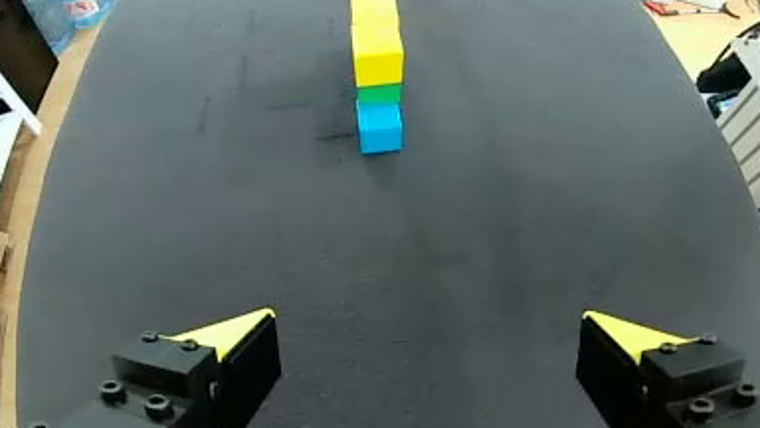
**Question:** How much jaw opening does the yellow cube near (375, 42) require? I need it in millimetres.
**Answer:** That'd be about 31mm.

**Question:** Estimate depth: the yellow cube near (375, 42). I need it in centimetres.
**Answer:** It's roughly 25.5cm from the lens.

